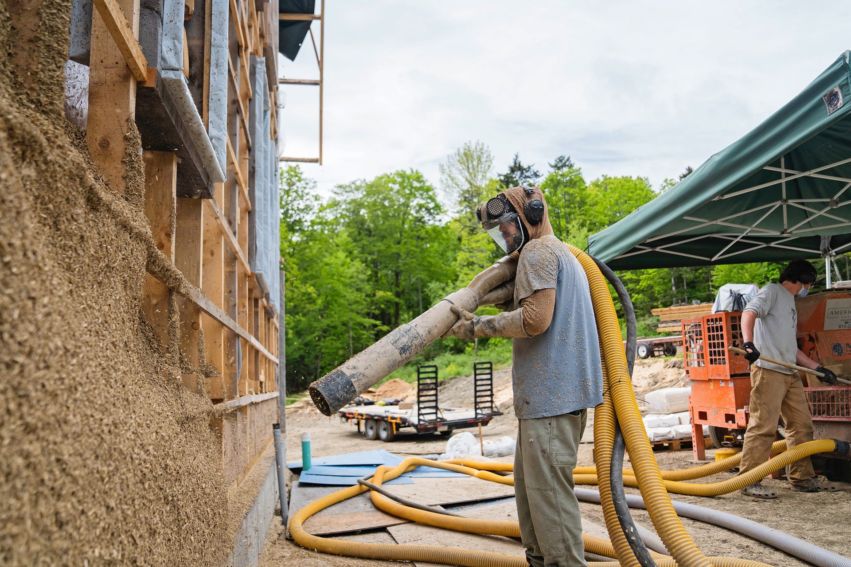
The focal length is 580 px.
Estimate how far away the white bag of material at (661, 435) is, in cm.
790.6
